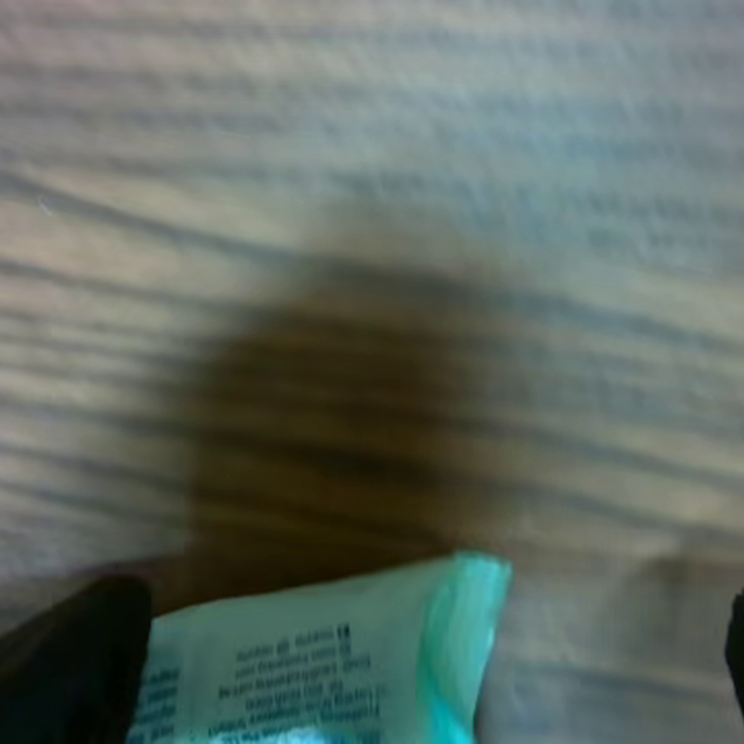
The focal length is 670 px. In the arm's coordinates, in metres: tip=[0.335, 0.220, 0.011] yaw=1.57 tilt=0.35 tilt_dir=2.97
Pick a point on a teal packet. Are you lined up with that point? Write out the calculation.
Teal packet: pixel (339, 662)
Where the gripper would land: (436, 573)
Error right in the picture ≈ -0.015 m
Error up in the picture ≈ -0.011 m
Picture right, in the arm's axes = (cos(yaw), sin(yaw)) = (cos(1.57), sin(1.57)) = (0.001, 1.000)
Picture up, in the arm's axes = (-sin(yaw), cos(yaw)) = (-1.000, 0.001)
Move = error right × picture right + error up × picture up = -0.015 × (0.001, 1.000) + (-0.011) × (-1.000, 0.001) = (0.011, -0.015) m
Goal = tip + move = (0.335, 0.220) + (0.011, -0.015) = (0.346, 0.205) m
Distance to move = √(0.011² + (-0.015)²) = 0.019 m
Lined up (within 0.02 m)? 0.019 < 0.02, so yes
